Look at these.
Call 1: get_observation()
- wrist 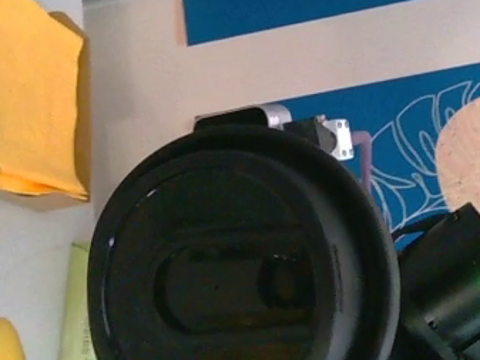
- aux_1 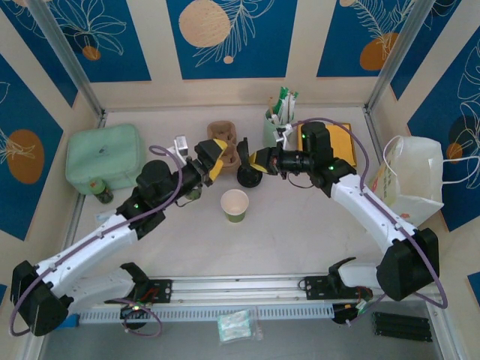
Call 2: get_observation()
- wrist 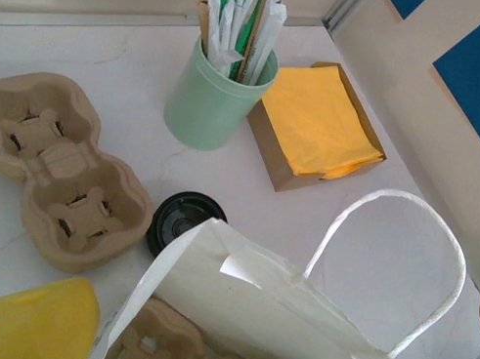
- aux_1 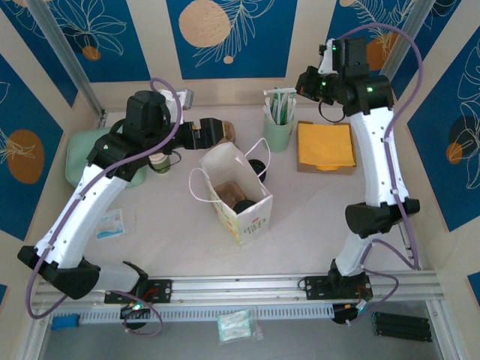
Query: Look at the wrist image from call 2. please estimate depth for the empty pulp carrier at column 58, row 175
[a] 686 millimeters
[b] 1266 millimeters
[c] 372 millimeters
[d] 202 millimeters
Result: c
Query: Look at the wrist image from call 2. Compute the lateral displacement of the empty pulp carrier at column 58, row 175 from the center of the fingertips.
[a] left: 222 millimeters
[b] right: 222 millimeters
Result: a
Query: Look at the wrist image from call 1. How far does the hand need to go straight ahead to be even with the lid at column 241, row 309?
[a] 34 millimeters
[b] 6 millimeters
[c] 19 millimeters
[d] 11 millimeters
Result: a
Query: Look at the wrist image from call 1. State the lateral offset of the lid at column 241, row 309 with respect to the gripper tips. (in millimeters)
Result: left: 14 millimeters
